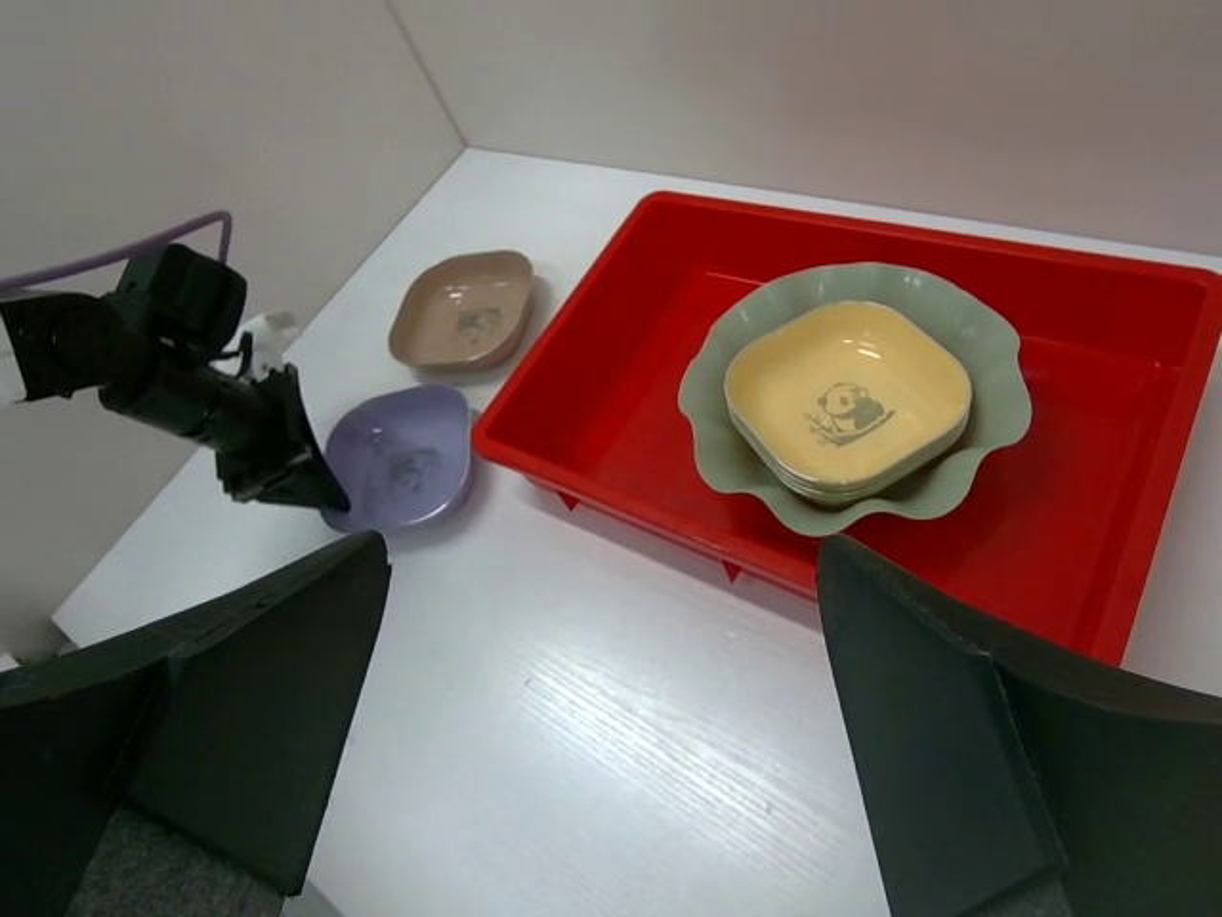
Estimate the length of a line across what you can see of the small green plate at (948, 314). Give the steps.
True size ≈ 21.4 cm
Opposite edges: (690, 423), (1020, 369)
Size in the image = √((1020 − 690)² + (423 − 369)²) = 334 px
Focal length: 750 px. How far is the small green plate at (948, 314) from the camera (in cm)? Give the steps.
Distance = focal length × true size ÷ size in the image = 750 × 21.4 ÷ 334 = 48.1 cm
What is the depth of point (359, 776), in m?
0.53
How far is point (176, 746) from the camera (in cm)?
8.1
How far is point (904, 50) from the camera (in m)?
0.55
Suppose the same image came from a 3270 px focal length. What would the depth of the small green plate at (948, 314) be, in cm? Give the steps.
Distance = focal length × true size ÷ size in the image = 3270 × 21.4 ÷ 334 = 209.5 cm
